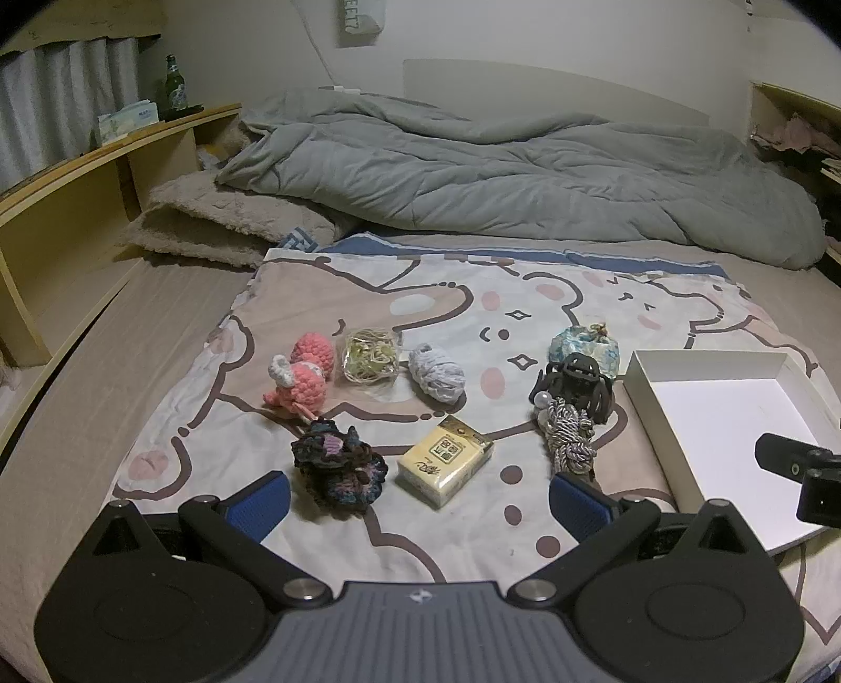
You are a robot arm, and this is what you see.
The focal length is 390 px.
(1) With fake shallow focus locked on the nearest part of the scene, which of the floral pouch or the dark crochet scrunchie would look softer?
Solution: the floral pouch
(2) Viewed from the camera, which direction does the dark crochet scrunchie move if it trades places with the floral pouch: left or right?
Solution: right
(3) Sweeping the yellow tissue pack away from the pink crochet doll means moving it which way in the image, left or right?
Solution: right
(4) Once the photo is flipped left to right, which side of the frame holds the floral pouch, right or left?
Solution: left
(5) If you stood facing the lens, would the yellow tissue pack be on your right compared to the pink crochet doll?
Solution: no
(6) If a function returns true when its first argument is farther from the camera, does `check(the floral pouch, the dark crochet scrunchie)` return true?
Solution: yes
